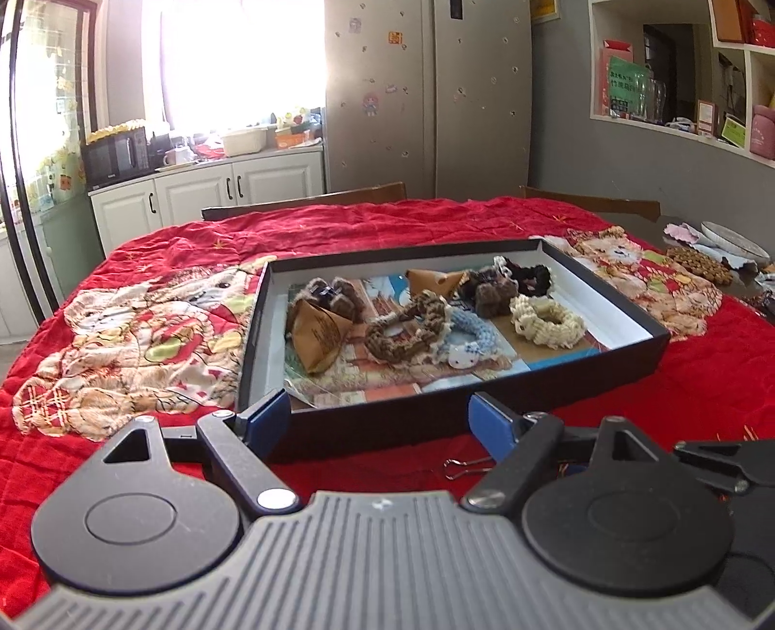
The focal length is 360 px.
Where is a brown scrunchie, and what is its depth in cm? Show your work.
Pixel: (426, 305)
Edge pixels: (371, 353), (445, 308)
Size in pixels = sqrt((445 - 371)^2 + (353 - 308)^2) = 87 px
True size: about 6.4 cm
Depth = focal length * true size / size in pixels = 360 * 6.4 / 87 = 26.5 cm
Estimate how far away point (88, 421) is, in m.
0.204
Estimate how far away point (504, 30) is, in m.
1.161
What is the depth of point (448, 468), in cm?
19.2
